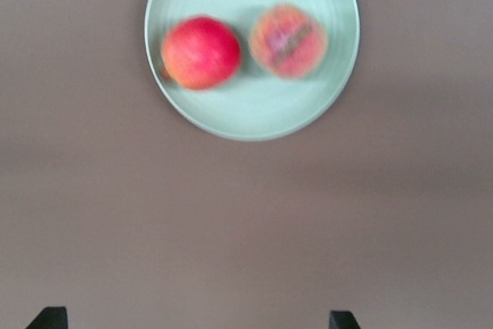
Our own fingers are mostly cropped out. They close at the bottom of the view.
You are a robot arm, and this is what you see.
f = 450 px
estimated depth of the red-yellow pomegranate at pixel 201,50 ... 43.2 centimeters
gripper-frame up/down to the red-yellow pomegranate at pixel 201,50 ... up 13.3 centimeters
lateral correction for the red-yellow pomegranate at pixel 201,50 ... left
